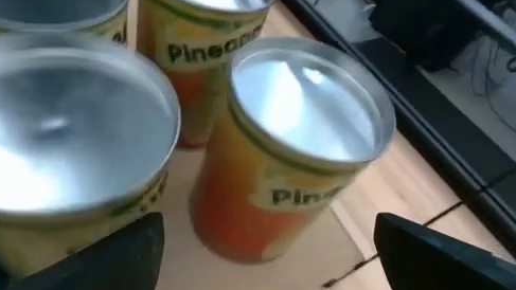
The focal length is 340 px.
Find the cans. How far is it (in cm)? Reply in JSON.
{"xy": [305, 98], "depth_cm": 13.1}
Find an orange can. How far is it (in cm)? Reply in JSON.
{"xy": [292, 155], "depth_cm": 11.4}
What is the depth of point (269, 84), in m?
0.129
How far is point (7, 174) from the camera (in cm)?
8.4
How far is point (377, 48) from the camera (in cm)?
213.7
